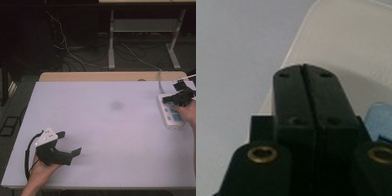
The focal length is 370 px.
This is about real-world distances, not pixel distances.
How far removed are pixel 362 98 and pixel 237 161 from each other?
5.5cm

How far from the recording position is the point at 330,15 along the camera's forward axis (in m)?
0.121

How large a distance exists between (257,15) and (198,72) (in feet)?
0.116

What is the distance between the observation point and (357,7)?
0.397 ft

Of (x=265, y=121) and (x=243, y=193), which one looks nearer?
(x=243, y=193)

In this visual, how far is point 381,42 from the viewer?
0.117 meters

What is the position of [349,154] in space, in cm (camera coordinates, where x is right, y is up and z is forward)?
(1.1, -1.1, 7.6)

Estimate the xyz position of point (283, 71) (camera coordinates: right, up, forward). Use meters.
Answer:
(-0.003, 0.008, 0.105)

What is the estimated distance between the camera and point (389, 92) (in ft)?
0.366

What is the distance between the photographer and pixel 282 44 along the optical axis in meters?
0.151

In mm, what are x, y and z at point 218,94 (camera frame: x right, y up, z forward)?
(-31, 1, 148)

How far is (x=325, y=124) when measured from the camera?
75 mm

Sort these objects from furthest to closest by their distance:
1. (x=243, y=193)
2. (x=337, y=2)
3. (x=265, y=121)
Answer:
1. (x=337, y=2)
2. (x=265, y=121)
3. (x=243, y=193)

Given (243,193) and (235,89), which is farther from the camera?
(235,89)

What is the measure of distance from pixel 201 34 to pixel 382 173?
113 mm

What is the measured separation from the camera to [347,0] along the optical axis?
0.122 m

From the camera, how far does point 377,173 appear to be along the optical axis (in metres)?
0.067

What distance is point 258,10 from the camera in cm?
15.7

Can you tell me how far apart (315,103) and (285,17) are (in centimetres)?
8.1

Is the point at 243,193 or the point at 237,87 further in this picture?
the point at 237,87

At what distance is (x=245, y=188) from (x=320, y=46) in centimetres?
6.7

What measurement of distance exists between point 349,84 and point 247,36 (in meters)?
0.059

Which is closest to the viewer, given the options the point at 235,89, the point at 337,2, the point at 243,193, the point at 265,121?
the point at 243,193
